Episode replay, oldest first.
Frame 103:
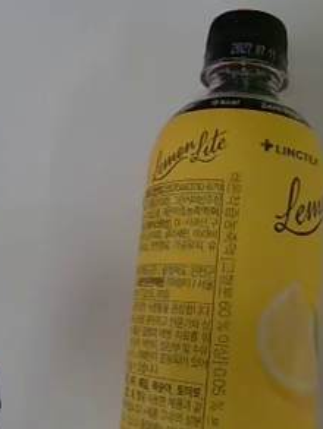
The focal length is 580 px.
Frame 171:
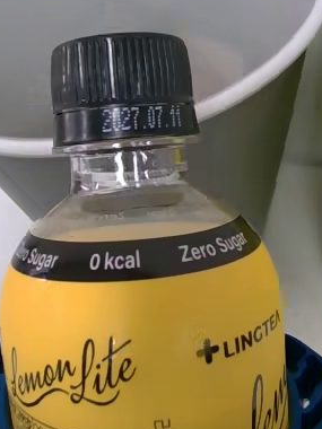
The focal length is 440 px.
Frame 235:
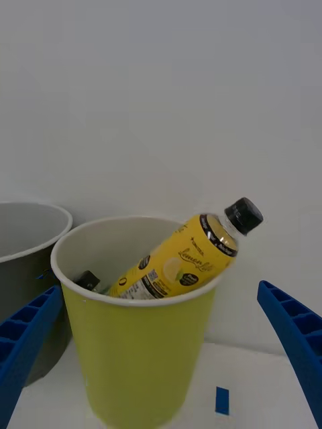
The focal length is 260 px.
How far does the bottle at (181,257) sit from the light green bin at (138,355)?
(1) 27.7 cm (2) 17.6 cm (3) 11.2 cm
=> (3) 11.2 cm
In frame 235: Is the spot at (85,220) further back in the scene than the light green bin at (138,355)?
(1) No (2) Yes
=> (2) Yes
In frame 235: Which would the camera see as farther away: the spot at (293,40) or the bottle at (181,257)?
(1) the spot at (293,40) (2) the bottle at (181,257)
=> (1) the spot at (293,40)
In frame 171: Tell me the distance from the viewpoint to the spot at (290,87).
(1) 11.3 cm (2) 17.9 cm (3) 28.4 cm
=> (2) 17.9 cm
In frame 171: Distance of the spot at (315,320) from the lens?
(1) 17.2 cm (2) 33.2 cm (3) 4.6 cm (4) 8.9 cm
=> (2) 33.2 cm
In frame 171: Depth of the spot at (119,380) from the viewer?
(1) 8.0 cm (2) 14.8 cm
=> (1) 8.0 cm
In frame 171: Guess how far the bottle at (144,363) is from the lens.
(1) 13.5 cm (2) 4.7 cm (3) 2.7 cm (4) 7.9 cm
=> (4) 7.9 cm
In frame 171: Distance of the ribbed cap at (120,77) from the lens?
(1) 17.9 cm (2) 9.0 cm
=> (2) 9.0 cm
